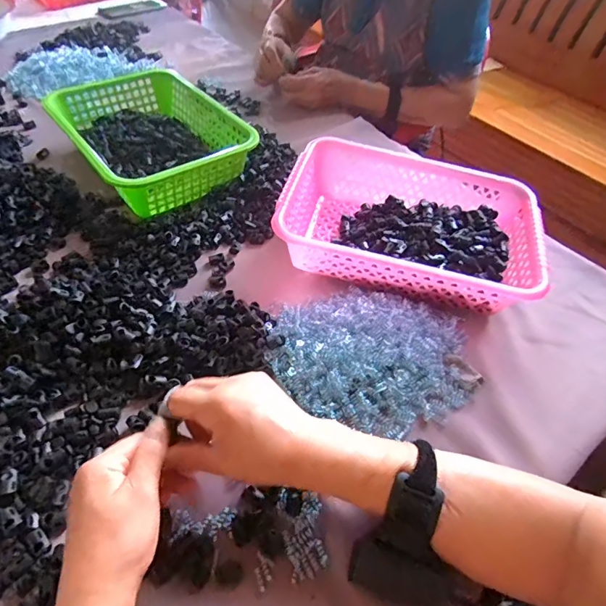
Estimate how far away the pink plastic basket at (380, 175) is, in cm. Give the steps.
Edges: (279, 197), (546, 257)
Actual size ~ 34.9 cm
Size in the image = sqrt((546 - 279)**2 + (257 - 197)**2) = 274 px
Focal length ~ 430 px
Distance = focal length * actual size / size in the image = 430 * 34.9 / 274 = 54.8 cm
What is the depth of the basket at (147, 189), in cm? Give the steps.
Edges: (42, 100), (258, 143)
Actual size ~ 33.8 cm
Size in the image = sqrt((258 - 42)**2 + (143 - 100)**2) = 220 px
Distance = focal length * actual size / size in the image = 430 * 33.8 / 220 = 66.1 cm
